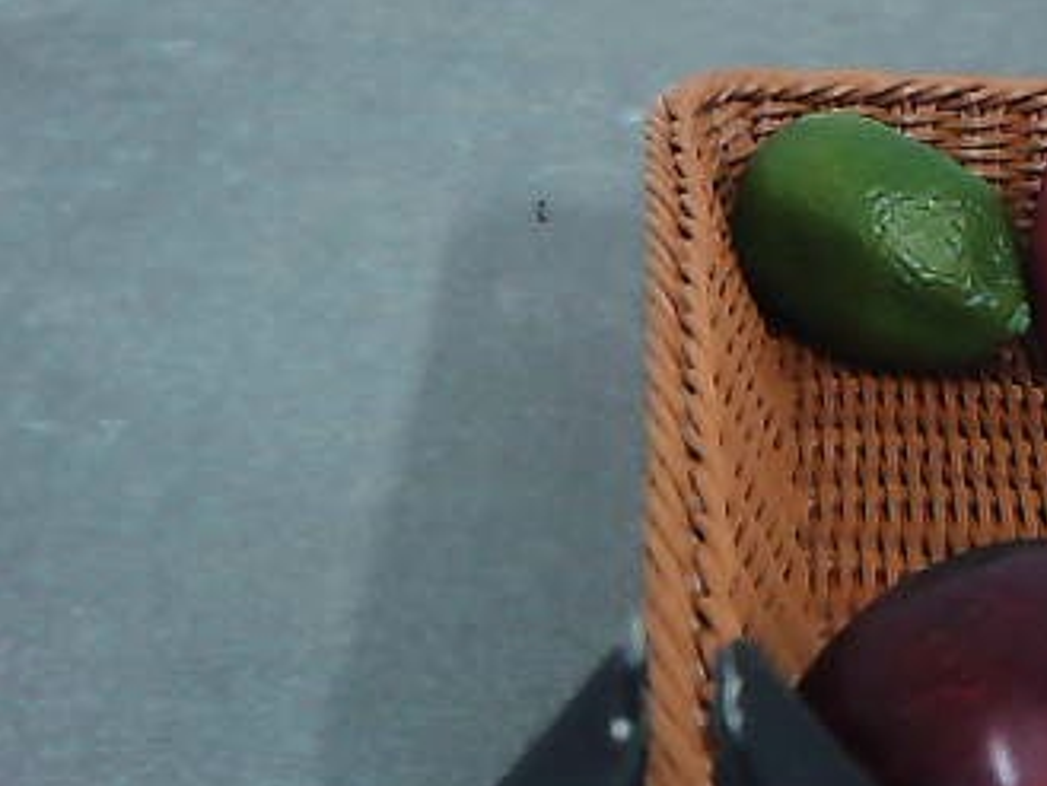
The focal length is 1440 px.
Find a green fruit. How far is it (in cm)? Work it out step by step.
Pixel: (879, 246)
Opposite edges: (743, 182), (1025, 323)
Apparent size = sqrt((1025 - 743)**2 + (323 - 182)**2) = 315 px
Physical size ~ 8.1 cm
Depth = focal length * physical size / apparent size = 1440 * 8.1 / 315 = 37.0 cm
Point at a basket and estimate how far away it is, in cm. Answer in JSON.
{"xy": [806, 478], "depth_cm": 33.7}
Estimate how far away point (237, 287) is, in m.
0.423
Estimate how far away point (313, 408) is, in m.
0.373
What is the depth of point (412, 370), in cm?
39.0
